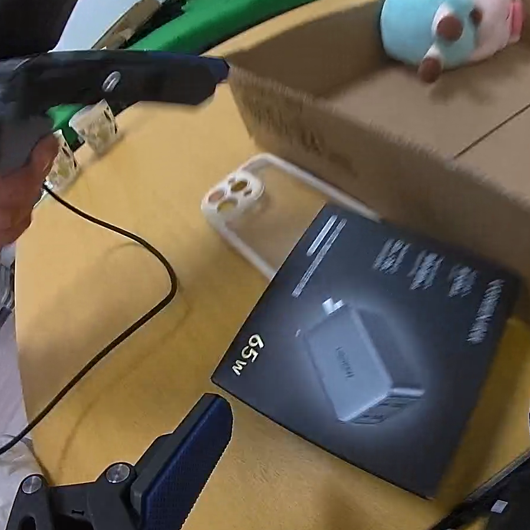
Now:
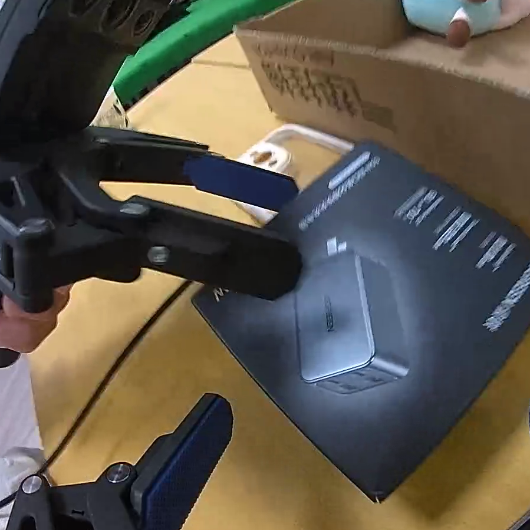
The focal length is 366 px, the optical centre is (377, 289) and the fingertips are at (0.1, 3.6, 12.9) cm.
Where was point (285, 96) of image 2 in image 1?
[261, 125]
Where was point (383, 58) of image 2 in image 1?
[341, 118]
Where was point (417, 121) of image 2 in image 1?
[373, 171]
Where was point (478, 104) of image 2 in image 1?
[418, 167]
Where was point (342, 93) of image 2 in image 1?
[310, 135]
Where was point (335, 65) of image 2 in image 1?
[303, 113]
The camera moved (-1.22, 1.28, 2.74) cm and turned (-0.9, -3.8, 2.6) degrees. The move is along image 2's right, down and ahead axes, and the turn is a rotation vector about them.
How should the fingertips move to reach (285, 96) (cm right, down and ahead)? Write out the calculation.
Match in image 1: (261, 125)
Lens distortion: too large to triangulate
Depth ~ 22.4 cm
Right of the camera ~ -6.5 cm
Down from the camera ~ -13.5 cm
Offset = (right, down, depth) - fingertips = (-6.5, -13.5, 22.4) - (0.1, 3.6, 12.9) = (-6.6, -17.1, 9.5) cm
If I closed now, would that point be between the fingertips? no
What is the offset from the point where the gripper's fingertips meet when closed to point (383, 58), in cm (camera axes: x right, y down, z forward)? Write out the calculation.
Match in image 1: (341, 118)
Lens distortion: too large to triangulate
Depth ~ 12.9 cm
Right of the camera ~ 0.2 cm
Down from the camera ~ -9.5 cm
Offset = (right, down, depth) - fingertips = (0.2, -9.5, 12.9) - (0.1, 3.6, 12.9) = (0.1, -13.1, 0.0) cm
If I closed now, would that point be between the fingertips? no
